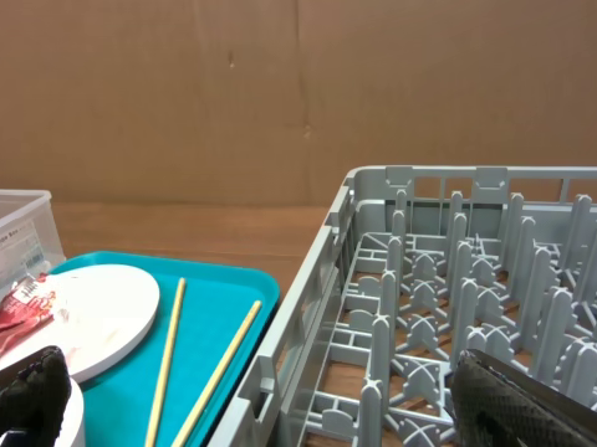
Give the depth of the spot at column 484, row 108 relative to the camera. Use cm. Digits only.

53

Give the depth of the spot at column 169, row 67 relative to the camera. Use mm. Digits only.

594

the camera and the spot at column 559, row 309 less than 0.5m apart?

yes

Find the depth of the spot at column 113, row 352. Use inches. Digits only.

13

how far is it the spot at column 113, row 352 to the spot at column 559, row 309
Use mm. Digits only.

339

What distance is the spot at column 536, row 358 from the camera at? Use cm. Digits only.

30

